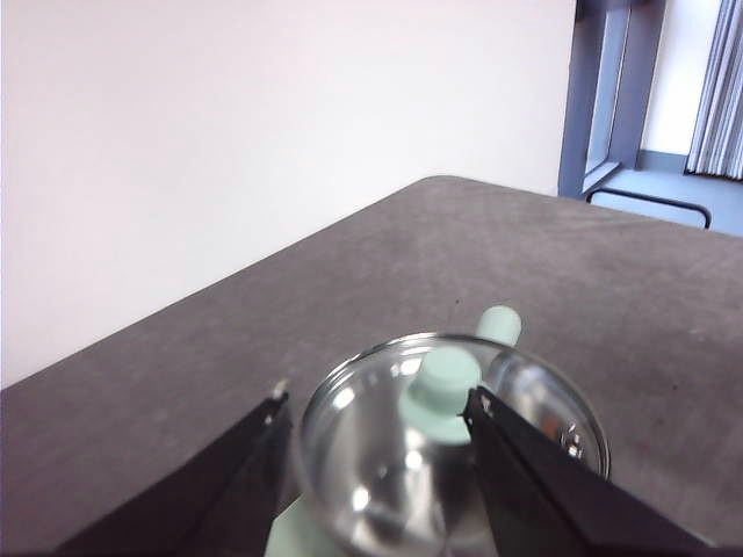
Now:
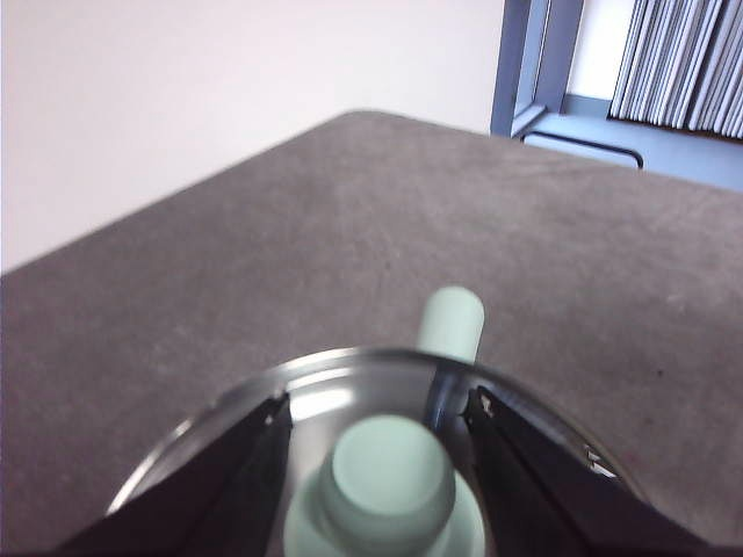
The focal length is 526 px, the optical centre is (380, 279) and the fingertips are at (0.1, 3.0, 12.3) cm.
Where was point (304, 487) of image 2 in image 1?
[408, 385]
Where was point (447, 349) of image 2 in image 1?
[492, 338]
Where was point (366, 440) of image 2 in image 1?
[442, 354]
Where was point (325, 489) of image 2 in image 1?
[421, 377]
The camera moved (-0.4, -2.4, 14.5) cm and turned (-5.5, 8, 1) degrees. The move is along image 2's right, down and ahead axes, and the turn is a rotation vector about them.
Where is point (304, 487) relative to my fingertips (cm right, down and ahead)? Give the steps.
In image 1: (408, 385)
Lens distortion: small
Without the rotation = (408, 385) rotated by (5.5, -8, -1) degrees = (336, 334)
Disparity in y = 334 - 487 = -153 px
Pixels from centre = 334 - 279 = 55 px
Depth = (focal length * move down - pixels from centre * move ahead) / disparity = (526 * (-2.4) - 55 * 14.5) / (-153) = (-1262.4 - 797.5) / (-153) = -2059.9 / (-153) = 13.5 cm
Right of the camera = (x - centre x) * depth / focal length = (304 - 380) * 13.5 / 526 = -2.0 cm
Down from the camera = (y - centre y) * depth / focal length = (487 - 279) * 13.5 / 526 = 5.3 cm
Offset = (right, down, depth) - fingertips = (-2.0, 5.3, 13.5) - (0.1, 3.0, 12.3) = (-2.1, 2.3, 1.2) cm
Between the fingers? no
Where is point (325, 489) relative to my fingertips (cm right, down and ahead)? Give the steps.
In image 1: (421, 377)
Lens distortion: small
Without the rotation = (421, 377) rotated by (5.5, -8, -1) degrees = (349, 325)
Disparity in y = 325 - 489 = -164 px
Pixels from centre = 325 - 279 = 46 px
Depth = (focal length * move down - pixels from centre * move ahead) / disparity = (526 * (-2.4) - 46 * 14.5) / (-164) = (-1262.4 - 667) / (-164) = -1929.4 / (-164) = 11.8 cm
Right of the camera = (x - centre x) * depth / focal length = (325 - 380) * 11.8 / 526 = -1.2 cm
Down from the camera = (y - centre y) * depth / focal length = (489 - 279) * 11.8 / 526 = 4.7 cm
Offset = (right, down, depth) - fingertips = (-1.2, 4.7, 11.8) - (0.1, 3.0, 12.3) = (-1.3, 1.7, -0.5) cm
Between the fingers? maybe
